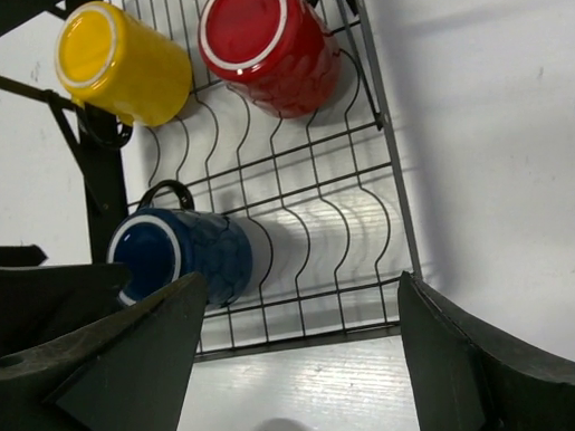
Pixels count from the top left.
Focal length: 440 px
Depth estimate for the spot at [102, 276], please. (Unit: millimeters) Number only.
246

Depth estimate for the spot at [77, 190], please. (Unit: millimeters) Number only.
530

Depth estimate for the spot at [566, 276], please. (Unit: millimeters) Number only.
307

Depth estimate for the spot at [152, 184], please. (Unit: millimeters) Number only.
477

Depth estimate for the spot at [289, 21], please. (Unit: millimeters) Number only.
299

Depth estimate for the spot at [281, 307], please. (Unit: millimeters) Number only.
399

